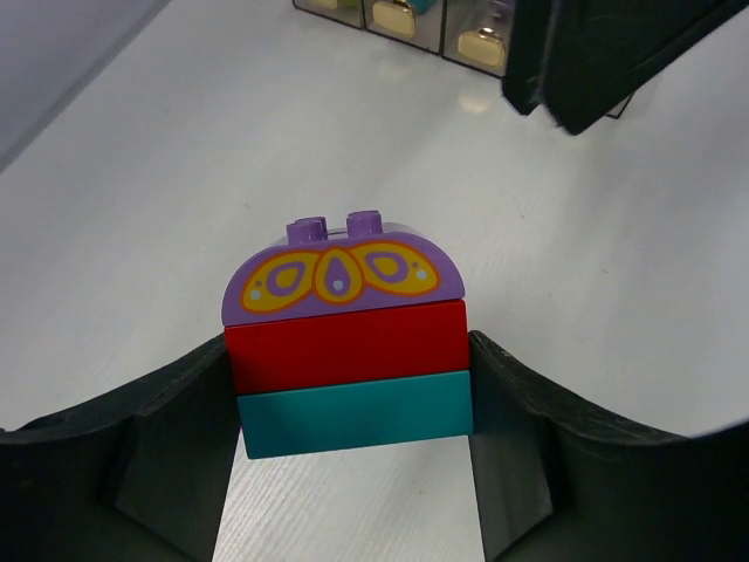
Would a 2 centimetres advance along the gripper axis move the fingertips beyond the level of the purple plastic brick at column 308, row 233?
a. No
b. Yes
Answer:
b. Yes
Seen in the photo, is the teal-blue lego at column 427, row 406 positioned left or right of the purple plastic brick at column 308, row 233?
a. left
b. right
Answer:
b. right
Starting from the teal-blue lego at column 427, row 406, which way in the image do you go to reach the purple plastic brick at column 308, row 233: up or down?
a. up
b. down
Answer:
a. up
